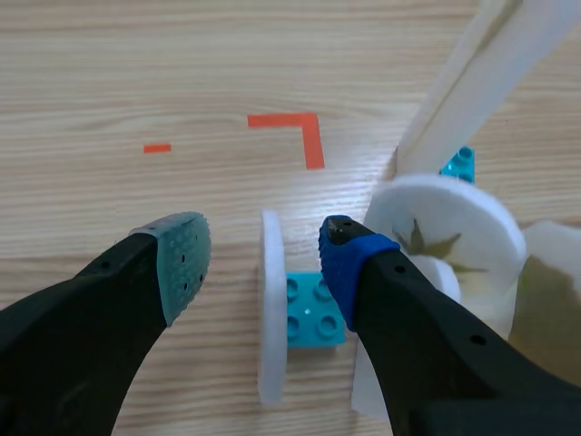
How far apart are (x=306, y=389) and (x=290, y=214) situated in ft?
0.290

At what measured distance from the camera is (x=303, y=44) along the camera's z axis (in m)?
0.246

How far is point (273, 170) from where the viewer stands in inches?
8.17

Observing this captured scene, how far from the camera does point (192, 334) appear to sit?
0.171 m

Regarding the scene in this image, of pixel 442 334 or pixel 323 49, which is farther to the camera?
pixel 323 49

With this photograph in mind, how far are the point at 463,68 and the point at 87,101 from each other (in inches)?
8.29

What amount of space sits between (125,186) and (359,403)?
165mm

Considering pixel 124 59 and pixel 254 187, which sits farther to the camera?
pixel 124 59

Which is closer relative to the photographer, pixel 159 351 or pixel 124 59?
pixel 159 351

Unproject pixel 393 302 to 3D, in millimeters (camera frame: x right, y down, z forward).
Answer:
(19, 17, 71)

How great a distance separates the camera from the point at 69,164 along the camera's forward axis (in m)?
0.200

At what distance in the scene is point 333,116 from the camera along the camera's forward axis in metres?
0.225

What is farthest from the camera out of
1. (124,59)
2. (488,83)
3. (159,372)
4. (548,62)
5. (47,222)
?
(548,62)

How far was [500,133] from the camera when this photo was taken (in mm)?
227

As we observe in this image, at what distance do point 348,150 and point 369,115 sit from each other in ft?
0.099

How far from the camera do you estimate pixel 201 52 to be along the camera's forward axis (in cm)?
23.8

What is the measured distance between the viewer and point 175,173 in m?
0.203

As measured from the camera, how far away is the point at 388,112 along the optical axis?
9.03 inches

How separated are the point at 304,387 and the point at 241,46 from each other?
0.215 m

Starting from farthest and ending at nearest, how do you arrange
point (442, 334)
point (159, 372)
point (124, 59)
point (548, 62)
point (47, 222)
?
point (548, 62) → point (124, 59) → point (47, 222) → point (159, 372) → point (442, 334)

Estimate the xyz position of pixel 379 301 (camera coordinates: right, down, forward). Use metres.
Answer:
(0.018, 0.018, 0.077)

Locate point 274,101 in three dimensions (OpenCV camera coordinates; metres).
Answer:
(-0.014, -0.073, 0.226)

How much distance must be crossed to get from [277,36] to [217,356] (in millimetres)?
210
